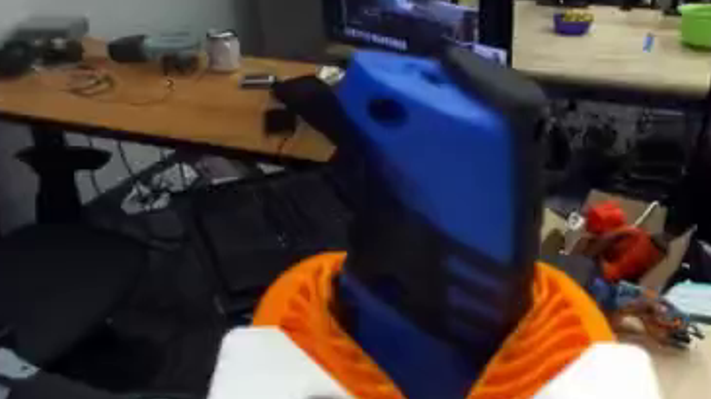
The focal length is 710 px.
Question: I want to know how far the spot at (187, 43) is from the camera. [meters] Answer in JSON.
Answer: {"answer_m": 1.96}

Question: I want to know how far the spot at (154, 211) is from the camera. [meters] Answer in JSON.
Answer: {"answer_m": 2.58}

Question: I want to know how far the spot at (499, 34) is from the camera. [meters] Answer in JSON.
Answer: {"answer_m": 1.46}

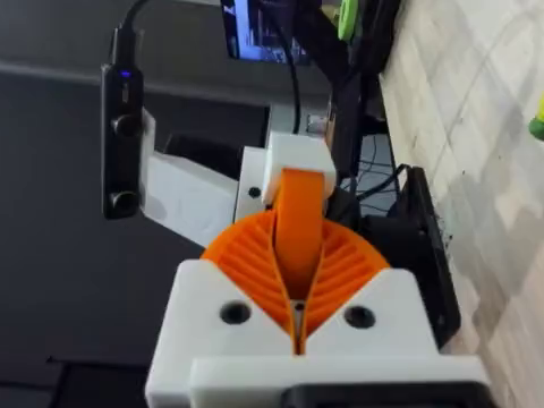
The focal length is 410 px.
Question: I want to know how far the spot at (125, 277) is from the camera. [meters] Answer in JSON.
Answer: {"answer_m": 2.14}

Question: I want to know how far the spot at (1, 248) is from the camera. [meters] Answer in JSON.
Answer: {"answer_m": 2.21}

Question: I want to know how far the spot at (7, 25) is from the camera. [meters] Answer in JSON.
Answer: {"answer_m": 3.08}

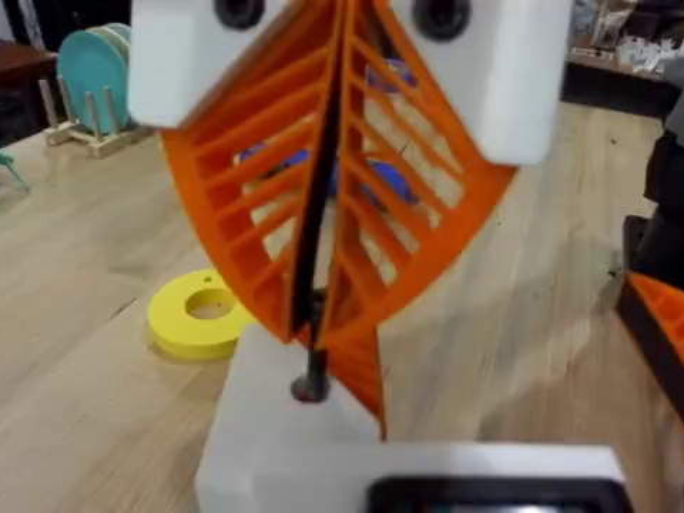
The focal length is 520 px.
Question: I want to know how far the spot at (580, 111) is from the camera. [meters] Answer in JSON.
Answer: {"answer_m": 0.86}

Question: I want to know how far the spot at (327, 66) is from the camera. [meters] Answer in JSON.
Answer: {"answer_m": 0.14}

Question: I want to know how far the spot at (643, 337) is from the camera. [meters] Answer in JSON.
Answer: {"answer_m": 0.18}

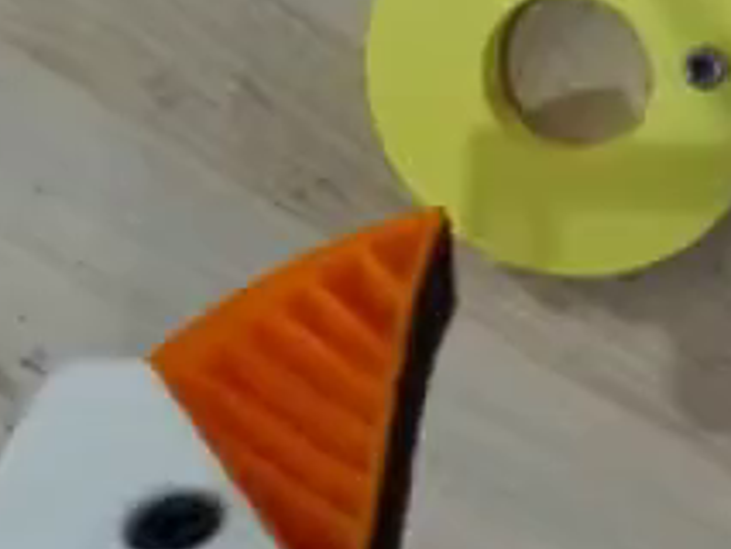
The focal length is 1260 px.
Question: I want to know how far the spot at (84, 114) is from the camera. [meters] Answer in JSON.
Answer: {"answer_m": 0.32}

Question: I want to know how far the spot at (688, 204) is from the camera. [meters] Answer in JSON.
Answer: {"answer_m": 0.26}

Question: I want to know how far the spot at (640, 187) is from the camera. [meters] Answer in JSON.
Answer: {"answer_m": 0.26}

